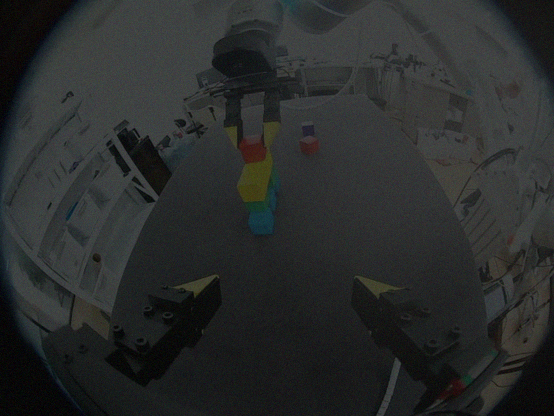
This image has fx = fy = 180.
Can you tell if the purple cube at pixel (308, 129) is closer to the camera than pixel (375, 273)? no
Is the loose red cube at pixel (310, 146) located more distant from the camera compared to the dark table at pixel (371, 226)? yes
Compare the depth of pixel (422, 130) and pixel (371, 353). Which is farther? pixel (422, 130)
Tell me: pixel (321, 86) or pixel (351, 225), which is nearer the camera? pixel (351, 225)
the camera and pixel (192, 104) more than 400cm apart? no
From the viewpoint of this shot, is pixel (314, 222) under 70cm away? yes
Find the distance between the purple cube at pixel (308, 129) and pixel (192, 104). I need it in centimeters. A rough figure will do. 312cm
